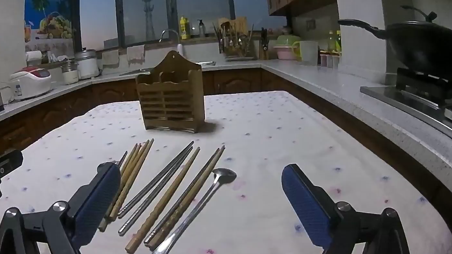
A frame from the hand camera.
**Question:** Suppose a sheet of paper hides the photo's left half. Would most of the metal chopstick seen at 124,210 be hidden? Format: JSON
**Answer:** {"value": "yes"}

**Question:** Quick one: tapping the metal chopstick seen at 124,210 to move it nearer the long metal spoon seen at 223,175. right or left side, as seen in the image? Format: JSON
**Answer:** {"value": "left"}

